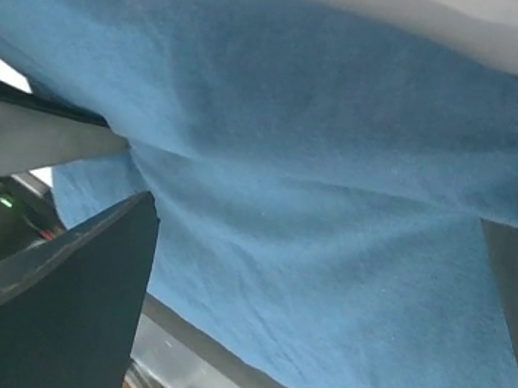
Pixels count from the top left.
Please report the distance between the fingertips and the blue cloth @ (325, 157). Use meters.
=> About 0.011m straight-line.
